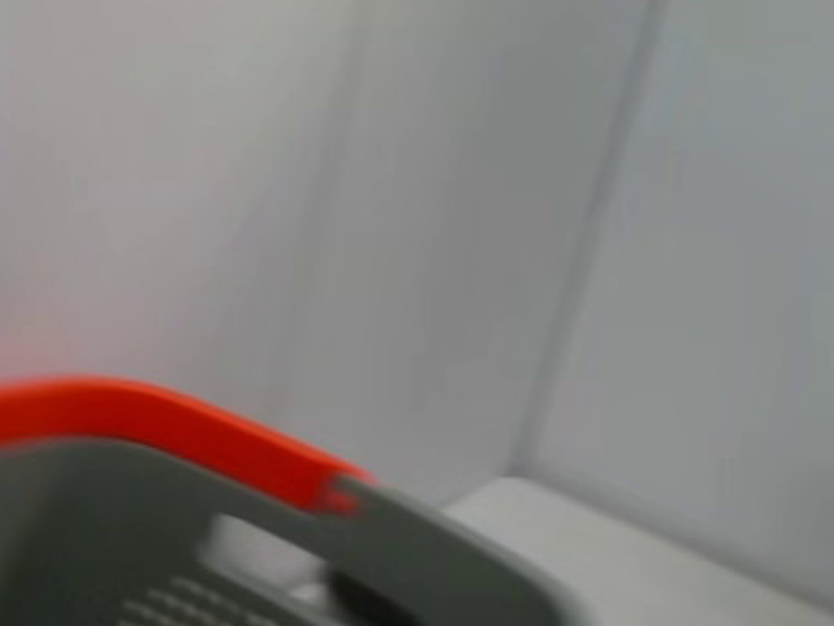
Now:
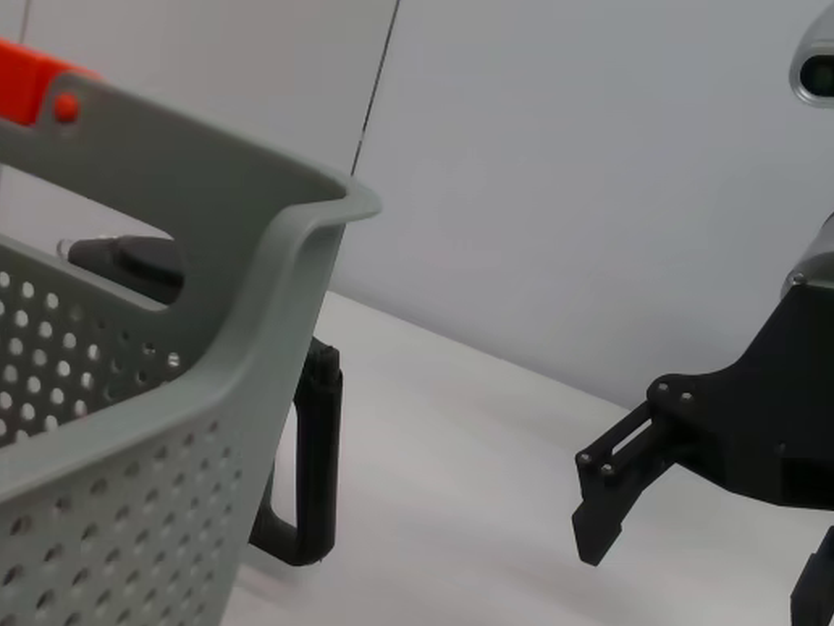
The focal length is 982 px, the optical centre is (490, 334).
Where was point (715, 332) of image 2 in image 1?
out of view
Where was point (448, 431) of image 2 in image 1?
out of view
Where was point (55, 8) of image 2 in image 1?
[308, 320]
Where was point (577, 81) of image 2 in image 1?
[762, 289]
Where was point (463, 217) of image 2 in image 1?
[651, 413]
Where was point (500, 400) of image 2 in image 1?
[694, 609]
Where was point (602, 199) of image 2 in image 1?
[790, 400]
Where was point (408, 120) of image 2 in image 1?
[597, 323]
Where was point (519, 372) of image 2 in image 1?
[712, 569]
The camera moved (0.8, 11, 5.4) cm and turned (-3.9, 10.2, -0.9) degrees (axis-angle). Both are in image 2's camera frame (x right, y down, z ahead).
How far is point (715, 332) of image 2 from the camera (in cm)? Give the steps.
In image 1: out of view, so can't triangulate
Depth ≈ 79.5 cm
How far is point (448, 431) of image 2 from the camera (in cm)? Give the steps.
In image 1: out of view, so can't triangulate
Depth ≈ 64.1 cm
